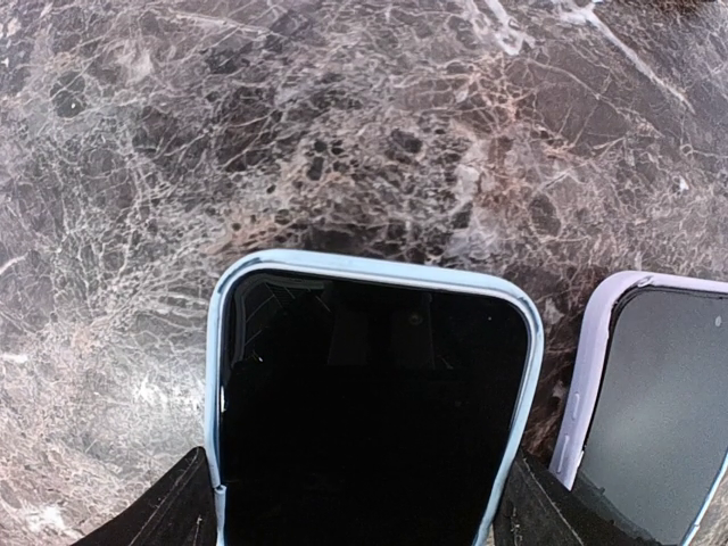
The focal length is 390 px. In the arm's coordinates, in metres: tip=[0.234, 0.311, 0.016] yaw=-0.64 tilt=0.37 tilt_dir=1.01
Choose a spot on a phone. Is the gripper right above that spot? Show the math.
Phone: pixel (372, 381)
Spot straight below the gripper: (354, 472)
Gap right in the picture: about 0.005 m
Gap up in the picture: about 0.029 m
Picture right, in the arm's axes = (cos(yaw), sin(yaw)) = (cos(-0.64), sin(-0.64)) = (0.802, -0.597)
Picture up, in the arm's axes = (-sin(yaw), cos(yaw)) = (0.597, 0.802)
Move = gap right * picture right + gap up * picture up = 0.005 * (0.802, -0.597) + 0.029 * (0.597, 0.802) = (0.021, 0.020) m
New position = tip + move = (0.234, 0.311) + (0.021, 0.020) = (0.255, 0.331) m
Length of the move = sqrt(0.021^2 + 0.020^2) = 0.029 m
Lined up (within 0.02 m)? 0.029 >= 0.02, so no
